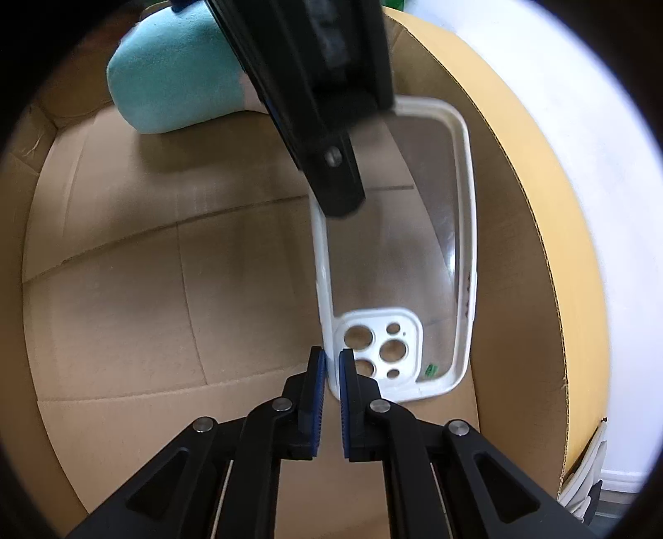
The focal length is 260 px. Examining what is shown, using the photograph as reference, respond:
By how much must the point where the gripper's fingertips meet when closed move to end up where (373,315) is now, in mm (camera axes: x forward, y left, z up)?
(14, -21, 18)

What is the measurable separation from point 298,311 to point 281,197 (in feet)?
0.24

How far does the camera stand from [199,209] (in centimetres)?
14.2

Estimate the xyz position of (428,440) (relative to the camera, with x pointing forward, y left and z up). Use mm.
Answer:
(64, -29, -48)

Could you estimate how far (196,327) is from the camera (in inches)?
5.17

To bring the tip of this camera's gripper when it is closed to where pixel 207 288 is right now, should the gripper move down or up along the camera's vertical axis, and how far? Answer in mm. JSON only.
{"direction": "up", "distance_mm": 33}

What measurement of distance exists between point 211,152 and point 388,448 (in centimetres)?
19.3

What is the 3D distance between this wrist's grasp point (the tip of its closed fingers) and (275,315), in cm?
4.3

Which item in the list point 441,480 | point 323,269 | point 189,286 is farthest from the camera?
point 189,286

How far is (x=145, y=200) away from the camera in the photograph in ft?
0.43

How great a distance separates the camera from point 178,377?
0.12 m

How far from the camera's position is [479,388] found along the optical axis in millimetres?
167

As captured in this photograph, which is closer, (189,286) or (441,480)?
(441,480)

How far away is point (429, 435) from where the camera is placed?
0.07 meters

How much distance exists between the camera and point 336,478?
13.6 centimetres

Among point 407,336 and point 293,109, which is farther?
point 407,336

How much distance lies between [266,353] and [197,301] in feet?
0.17

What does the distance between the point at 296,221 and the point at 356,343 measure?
0.08m

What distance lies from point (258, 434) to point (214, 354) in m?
0.09

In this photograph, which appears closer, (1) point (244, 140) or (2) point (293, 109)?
(2) point (293, 109)

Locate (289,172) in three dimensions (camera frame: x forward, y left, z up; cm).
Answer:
(16.1, 3.0, 7.5)

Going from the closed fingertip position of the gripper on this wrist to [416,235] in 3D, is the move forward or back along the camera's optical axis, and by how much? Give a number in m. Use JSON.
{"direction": "forward", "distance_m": 0.044}

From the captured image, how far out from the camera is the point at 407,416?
6.9 centimetres

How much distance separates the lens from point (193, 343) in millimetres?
129

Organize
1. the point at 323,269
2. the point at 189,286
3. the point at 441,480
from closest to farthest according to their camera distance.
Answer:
the point at 441,480 → the point at 323,269 → the point at 189,286

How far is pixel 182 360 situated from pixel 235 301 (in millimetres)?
49

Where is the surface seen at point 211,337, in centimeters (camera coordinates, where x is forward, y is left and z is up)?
(13.3, 7.1, -3.2)
